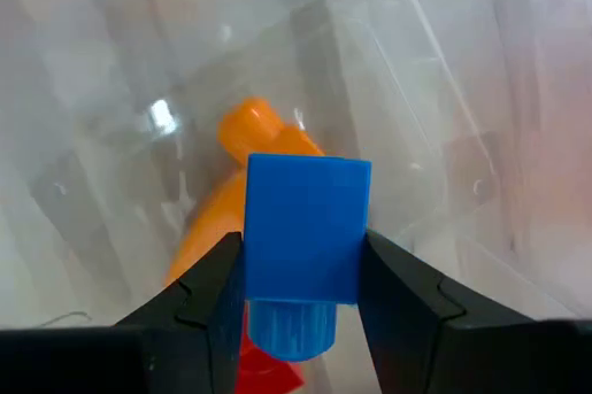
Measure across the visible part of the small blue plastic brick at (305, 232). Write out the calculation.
Real span ~ 5.5 cm
Edge pixels: (297, 359), (310, 156)
Span in pixels = sqrt((310 - 297)**2 + (359 - 156)**2) = 203 px
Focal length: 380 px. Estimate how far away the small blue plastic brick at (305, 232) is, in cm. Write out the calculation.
Distance = focal length * real span / span in pixels = 380 * 5.5 / 203 = 10.3 cm
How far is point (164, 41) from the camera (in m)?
0.169
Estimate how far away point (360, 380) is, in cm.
22.0
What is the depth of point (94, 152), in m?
0.176
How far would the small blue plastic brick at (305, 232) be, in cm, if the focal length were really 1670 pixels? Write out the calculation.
Distance = focal length * real span / span in pixels = 1670 * 5.5 / 203 = 45.2 cm
